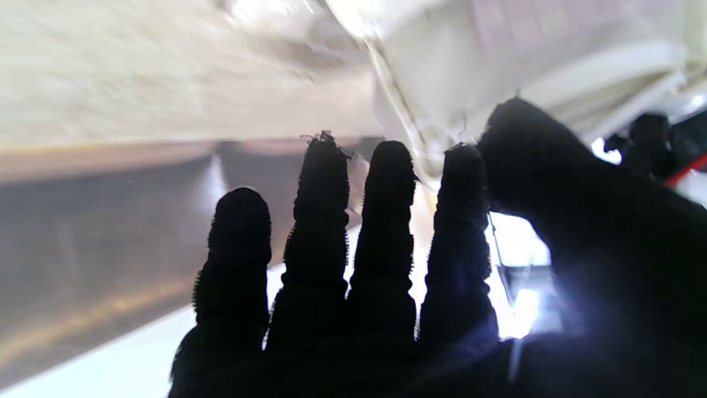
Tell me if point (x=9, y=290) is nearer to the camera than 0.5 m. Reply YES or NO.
YES
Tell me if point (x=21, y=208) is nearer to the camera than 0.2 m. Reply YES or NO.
NO
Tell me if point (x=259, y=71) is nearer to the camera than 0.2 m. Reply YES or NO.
NO
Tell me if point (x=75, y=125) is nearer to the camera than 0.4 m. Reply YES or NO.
YES
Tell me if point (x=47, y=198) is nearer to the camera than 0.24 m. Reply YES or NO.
NO
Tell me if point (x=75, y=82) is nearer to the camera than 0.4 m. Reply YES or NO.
YES
